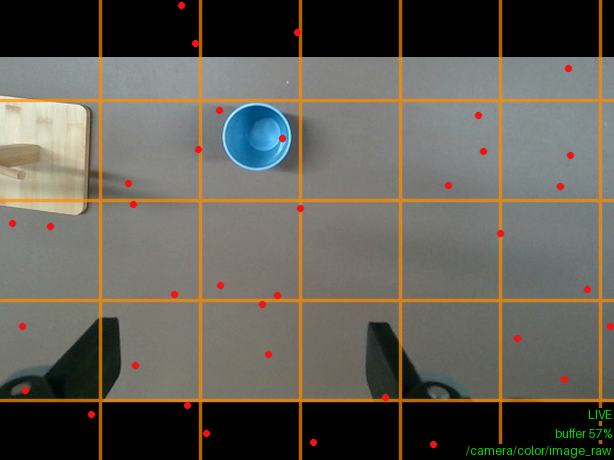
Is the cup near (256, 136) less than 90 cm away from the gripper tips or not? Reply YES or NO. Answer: YES
